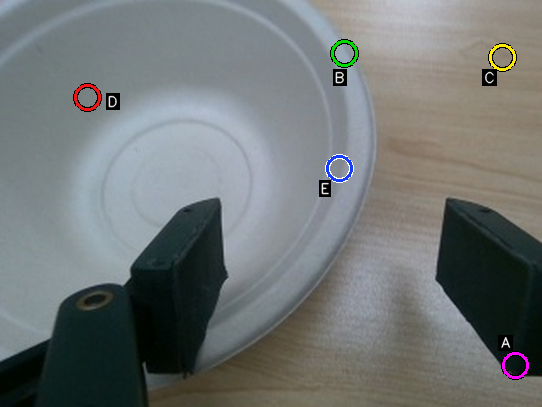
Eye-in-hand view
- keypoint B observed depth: 0.112 m
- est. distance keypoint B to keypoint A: 0.093 m
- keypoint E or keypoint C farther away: keypoint C
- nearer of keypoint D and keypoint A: keypoint A
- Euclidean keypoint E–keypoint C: 0.118 m
